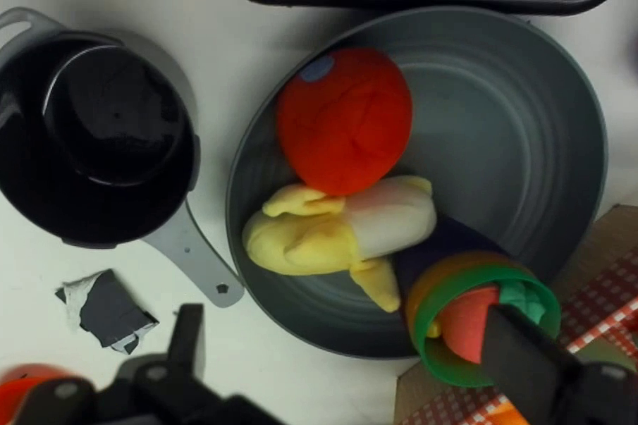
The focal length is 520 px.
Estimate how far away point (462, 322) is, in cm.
29.3
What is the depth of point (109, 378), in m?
0.451
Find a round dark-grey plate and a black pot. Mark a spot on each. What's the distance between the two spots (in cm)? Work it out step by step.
Round dark-grey plate: pixel (507, 145), depth ~ 35.4 cm
Black pot: pixel (87, 142), depth ~ 34.9 cm
Gap in the image plane ~ 28.6 cm
Depth gap = 35.4 - 34.9 = 0.5 cm
Straight-line distance = sqrt(gap in the image plane**2 + depth gap**2) = sqrt(28.6**2 + 0.5**2) = 28.6 cm
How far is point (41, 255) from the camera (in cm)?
39.5
